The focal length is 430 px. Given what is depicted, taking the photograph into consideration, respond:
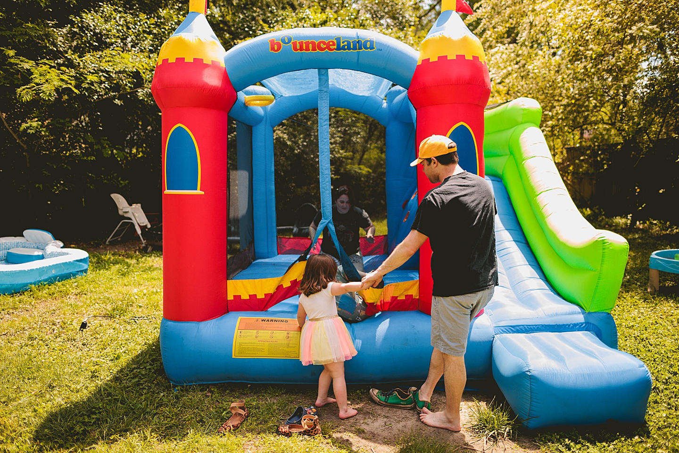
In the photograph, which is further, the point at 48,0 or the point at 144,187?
the point at 144,187

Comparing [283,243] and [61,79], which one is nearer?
[283,243]

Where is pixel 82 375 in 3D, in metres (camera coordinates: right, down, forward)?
(-1.99, 1.15, 3.34)

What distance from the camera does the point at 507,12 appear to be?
10.3m

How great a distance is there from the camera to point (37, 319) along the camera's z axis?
14.8ft

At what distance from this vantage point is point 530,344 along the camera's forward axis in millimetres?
2879

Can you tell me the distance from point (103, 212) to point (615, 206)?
38.5 feet

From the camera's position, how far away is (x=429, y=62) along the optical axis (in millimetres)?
3092

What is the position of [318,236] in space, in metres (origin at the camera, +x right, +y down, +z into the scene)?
(-0.15, 0.07, 3.21)

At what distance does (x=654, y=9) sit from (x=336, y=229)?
7144 millimetres

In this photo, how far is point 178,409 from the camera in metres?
2.87

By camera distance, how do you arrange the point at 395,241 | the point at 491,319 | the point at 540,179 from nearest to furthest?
the point at 491,319
the point at 540,179
the point at 395,241

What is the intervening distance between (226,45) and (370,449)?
9919 millimetres

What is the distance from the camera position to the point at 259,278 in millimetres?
3537

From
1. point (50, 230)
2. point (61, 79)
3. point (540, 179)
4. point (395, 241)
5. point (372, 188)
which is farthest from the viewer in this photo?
point (372, 188)

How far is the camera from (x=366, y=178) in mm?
12867

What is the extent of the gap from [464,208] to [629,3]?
7.72 m

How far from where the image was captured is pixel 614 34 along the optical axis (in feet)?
25.7

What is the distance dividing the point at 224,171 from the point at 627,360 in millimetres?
2949

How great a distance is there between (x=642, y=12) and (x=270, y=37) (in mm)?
7415

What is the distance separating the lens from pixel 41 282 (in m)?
5.54

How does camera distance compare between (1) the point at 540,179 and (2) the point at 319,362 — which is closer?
(2) the point at 319,362

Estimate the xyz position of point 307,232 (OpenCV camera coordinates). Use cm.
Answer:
(-42, 8, 574)
